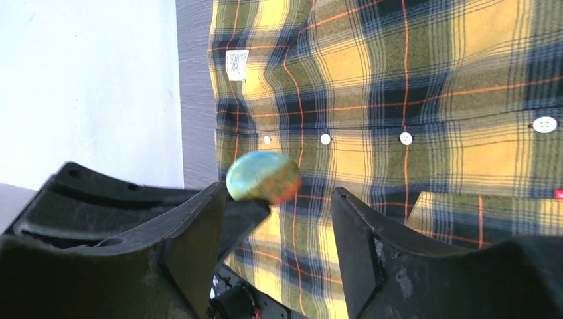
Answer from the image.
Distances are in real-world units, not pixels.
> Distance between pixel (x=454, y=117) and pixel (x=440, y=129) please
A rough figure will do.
15 millimeters
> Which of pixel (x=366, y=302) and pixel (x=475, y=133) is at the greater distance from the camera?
Pixel (x=475, y=133)
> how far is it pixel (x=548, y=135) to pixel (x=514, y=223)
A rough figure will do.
73 millimeters
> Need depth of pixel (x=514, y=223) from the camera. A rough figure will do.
232 millimeters
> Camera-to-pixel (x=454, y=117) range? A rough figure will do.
242 millimeters
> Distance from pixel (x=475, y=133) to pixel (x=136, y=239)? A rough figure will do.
259 millimeters
